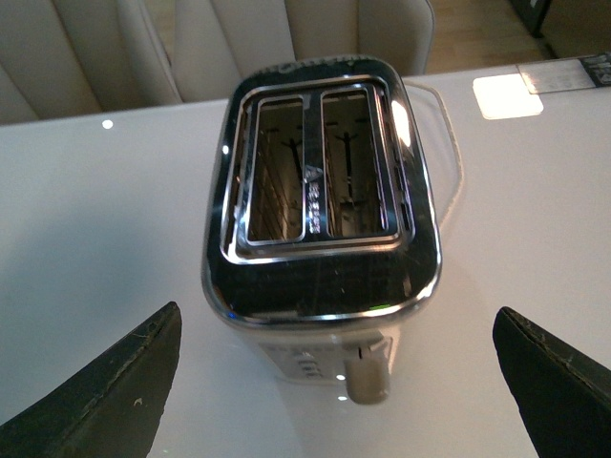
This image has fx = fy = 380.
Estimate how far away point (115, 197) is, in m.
0.555
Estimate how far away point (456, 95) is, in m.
0.571
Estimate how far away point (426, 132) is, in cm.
53.5
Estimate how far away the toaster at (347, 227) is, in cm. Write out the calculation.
Real span ~ 15.3 cm
Edges: (208, 208), (439, 240)
Span in the image = sqrt((439 - 208)**2 + (240 - 208)**2) = 233 px
Distance = focal length * real span / span in the image = 380 * 15.3 / 233 = 25.0 cm
